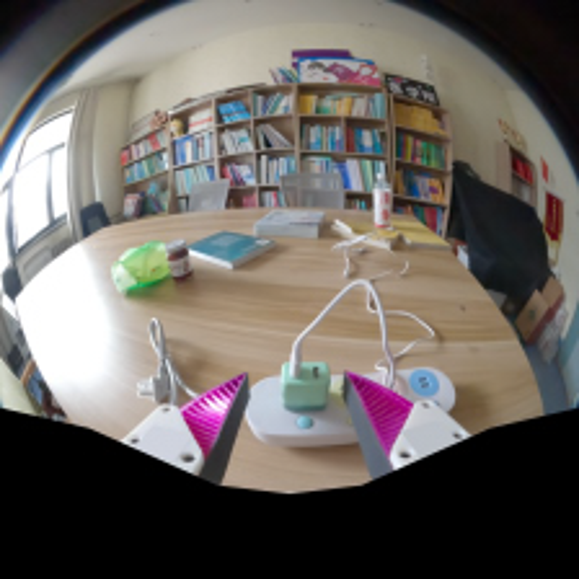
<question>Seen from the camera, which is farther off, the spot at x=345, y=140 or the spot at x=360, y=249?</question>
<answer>the spot at x=345, y=140</answer>
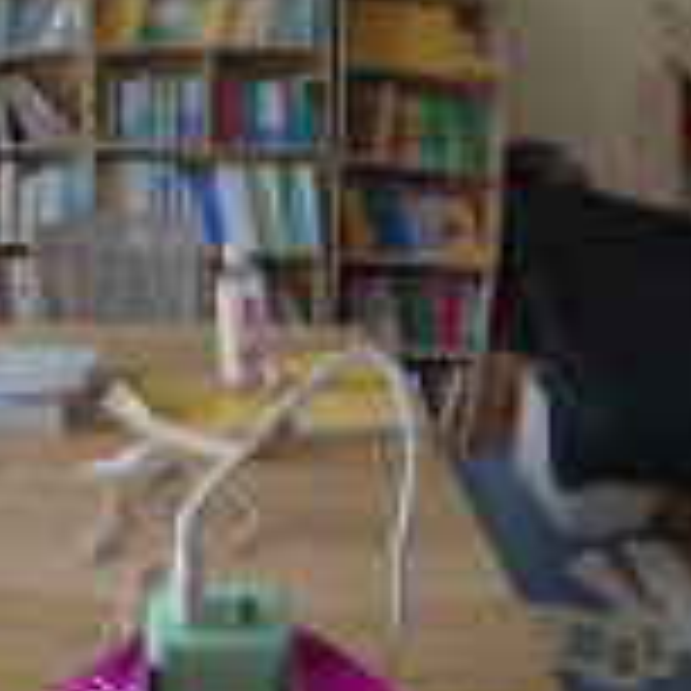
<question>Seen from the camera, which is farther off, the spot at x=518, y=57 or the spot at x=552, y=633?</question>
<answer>the spot at x=518, y=57</answer>
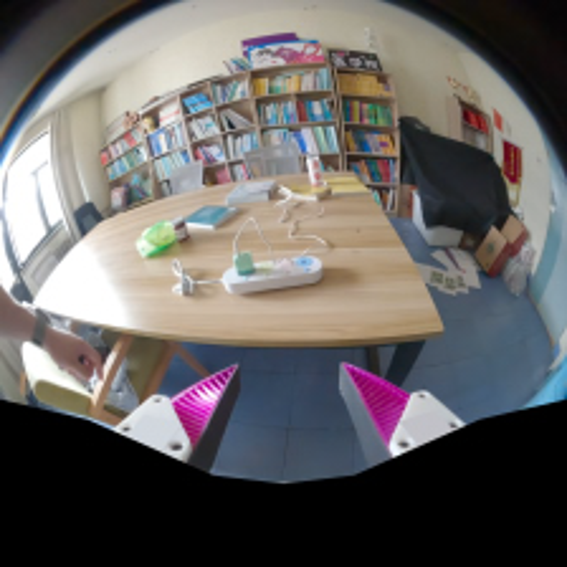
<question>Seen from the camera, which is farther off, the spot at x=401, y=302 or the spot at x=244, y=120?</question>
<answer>the spot at x=244, y=120</answer>
